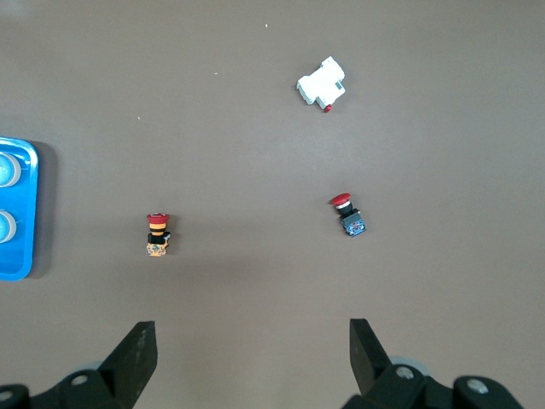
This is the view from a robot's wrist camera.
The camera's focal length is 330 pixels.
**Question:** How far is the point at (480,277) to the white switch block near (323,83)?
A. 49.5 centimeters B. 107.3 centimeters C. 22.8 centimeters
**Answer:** A. 49.5 centimeters

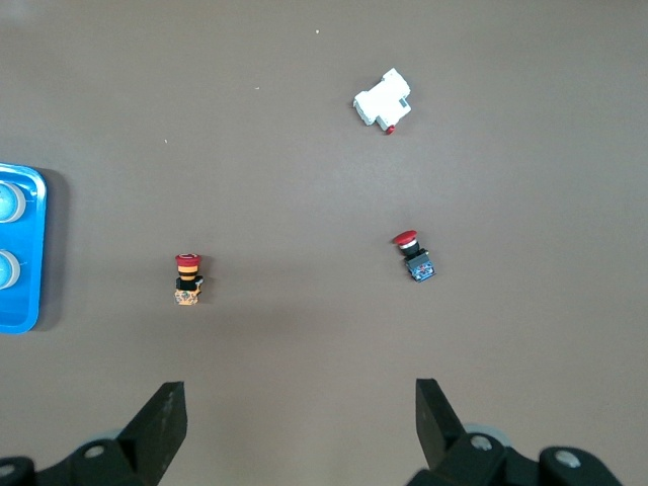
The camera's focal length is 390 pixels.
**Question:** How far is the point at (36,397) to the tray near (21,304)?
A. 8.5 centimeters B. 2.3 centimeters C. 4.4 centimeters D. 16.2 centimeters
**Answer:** D. 16.2 centimeters

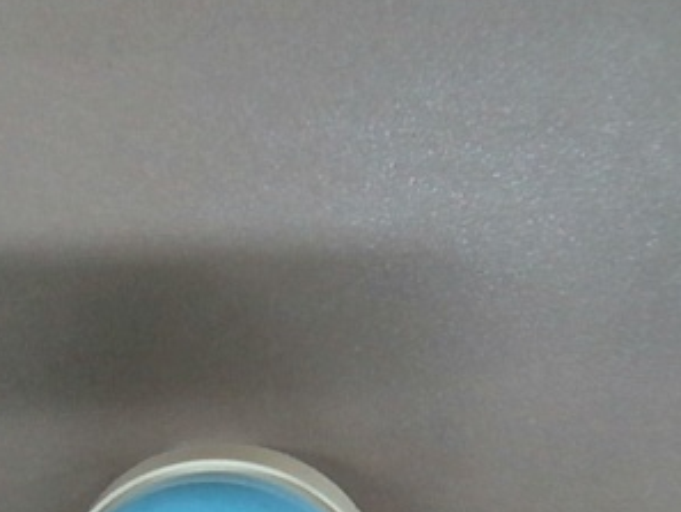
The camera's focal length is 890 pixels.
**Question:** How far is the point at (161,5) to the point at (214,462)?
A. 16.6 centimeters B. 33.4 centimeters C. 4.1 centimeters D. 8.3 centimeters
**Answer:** D. 8.3 centimeters

